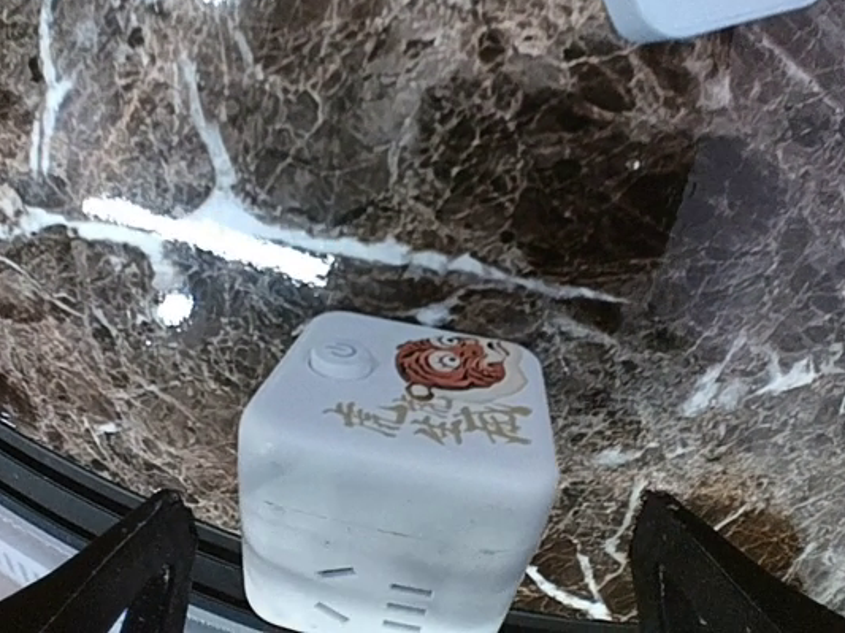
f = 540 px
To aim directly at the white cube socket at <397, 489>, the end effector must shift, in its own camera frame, up.
